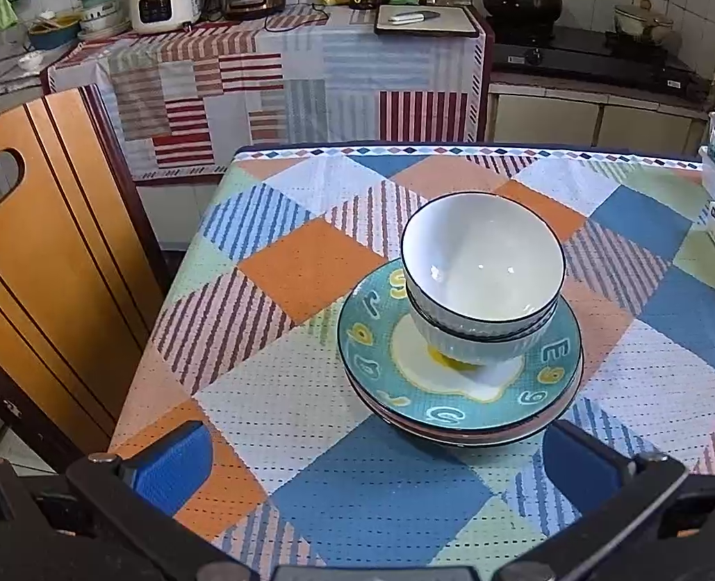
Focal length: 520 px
closest between the kitchen counter @ <262, 56> and the checked tablecloth @ <297, 265>:
checked tablecloth
farther one between point <298, 228> and point <176, 551>:
point <298, 228>
camera range to point <426, 255> (millimetres):
372
